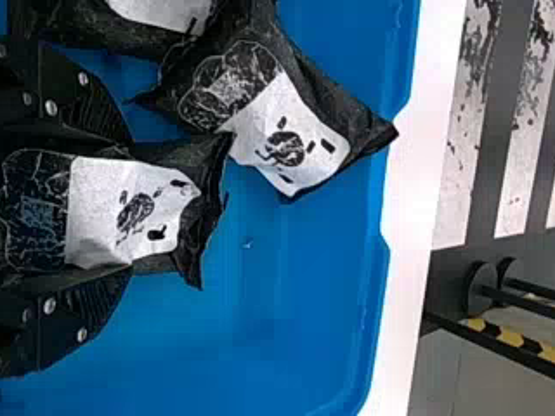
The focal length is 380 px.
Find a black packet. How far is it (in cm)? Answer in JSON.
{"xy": [241, 85], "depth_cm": 18.4}
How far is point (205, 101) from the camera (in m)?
0.187
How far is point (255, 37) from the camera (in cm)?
17.5
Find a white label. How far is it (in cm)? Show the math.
Location: (132, 196)
Edges: (68, 211), (178, 219)
Span in pixels = √((178 − 68)² + (219 − 211)²) = 110 px
True span ≈ 5.4 cm
Distance = focal length × true span ÷ span in pixels = 380 × 5.4 ÷ 110 = 18.7 cm
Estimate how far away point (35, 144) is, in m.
0.157
